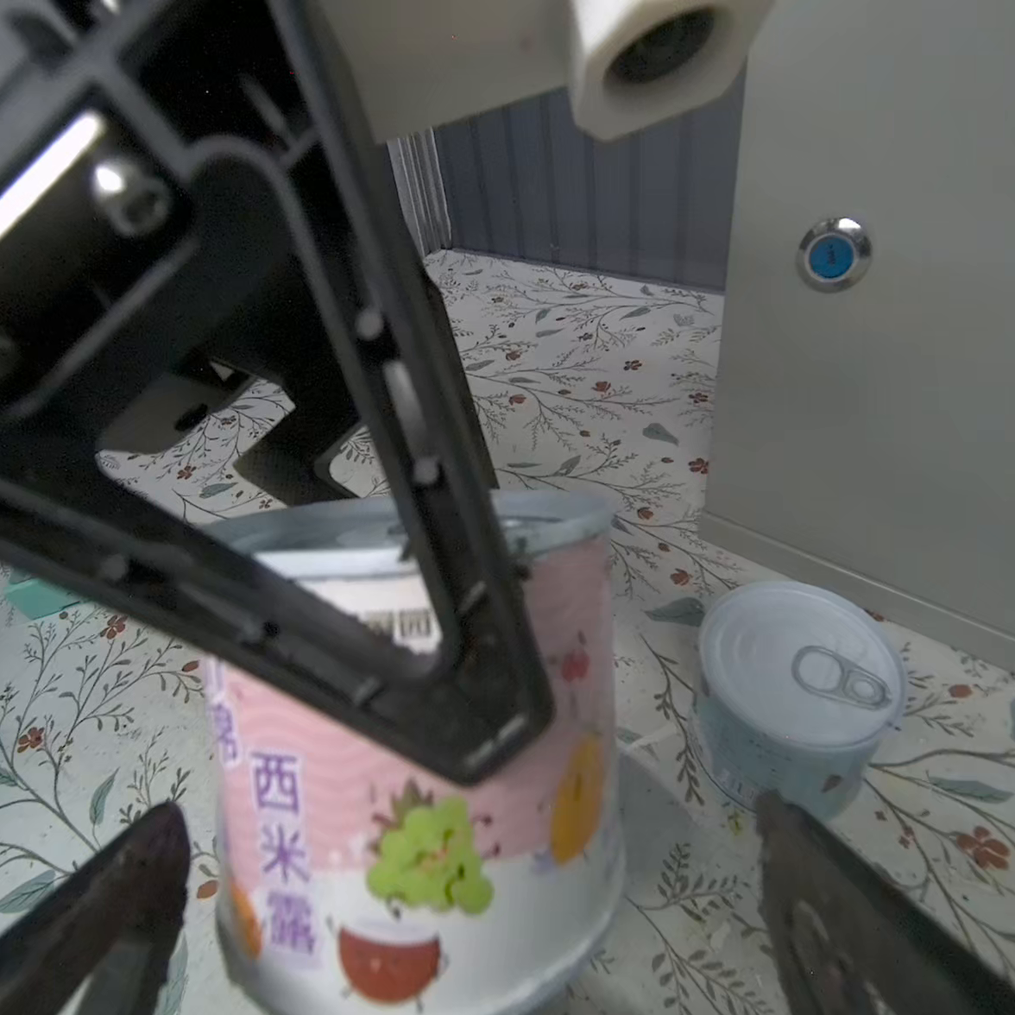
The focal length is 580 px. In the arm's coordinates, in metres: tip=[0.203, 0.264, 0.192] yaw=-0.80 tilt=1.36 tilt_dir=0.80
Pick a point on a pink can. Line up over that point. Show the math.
Pink can: at (418, 900)
Going straight down, the gripper lands at: (470, 836)
Offset right in the picture ≈ -0.004 m
Offset up in the picture ≈ -0.014 m
Picture right, in the arm's axes = (cos(yaw), sin(yaw)) = (cos(-0.80), sin(-0.80)) = (0.697, -0.717)
Picture up, in the arm's axes = (-sin(yaw), cos(yaw)) = (0.717, 0.697)
Move = offset right · picture right + offset up · picture up = -0.004 · (0.697, -0.717) + (-0.014) · (0.717, 0.697) = (-0.013, -0.007) m
Target = tip + move = (0.203, 0.264) + (-0.013, -0.007) = (0.190, 0.257) m
Distance to move = √((-0.013)² + (-0.007)²) = 0.015 m
Lined up before the move (within 0.02 m)? 0.015 < 0.02, so yes
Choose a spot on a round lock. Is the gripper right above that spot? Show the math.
Round lock: at (832, 256)
Going straight down, the gripper lands at: (470, 836)
Offset right in the picture ≈ 0.145 m
Offset up in the picture ≈ 0.190 m
Picture right, in the arm's axes = (cos(yaw), sin(yaw)) = (cos(-0.80), sin(-0.80)) = (0.697, -0.717)
Picture up, in the arm's axes = (-sin(yaw), cos(yaw)) = (0.717, 0.697)
Move = offset right · picture right + offset up · picture up = 0.145 · (0.697, -0.717) + 0.190 · (0.717, 0.697) = (0.237, 0.028) m
Target = tip + move = (0.203, 0.264) + (0.237, 0.028) = (0.440, 0.292) m
Distance to move = √(0.237² + 0.028²) = 0.239 m
Lined up (within 0.02 m)? 0.239 ≥ 0.02, so no
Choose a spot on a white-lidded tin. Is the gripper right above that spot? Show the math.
White-lidded tin: at (803, 671)
Going straight down, the gripper lands at: (470, 836)
Offset right in the picture ≈ 0.115 m
Offset up in the picture ≈ 0.097 m
Picture right, in the arm's axes = (cos(yaw), sin(yaw)) = (cos(-0.80), sin(-0.80)) = (0.697, -0.717)
Picture up, in the arm's axes = (-sin(yaw), cos(yaw)) = (0.717, 0.697)
Move = offset right · picture right + offset up · picture up = 0.115 · (0.697, -0.717) + 0.097 · (0.717, 0.697) = (0.150, -0.015) m
Target = tip + move = (0.203, 0.264) + (0.150, -0.015) = (0.353, 0.249) m
Distance to move = √(0.150² + (-0.015)²) = 0.151 m
Lined up (within 0.02 m)? 0.151 ≥ 0.02, so no
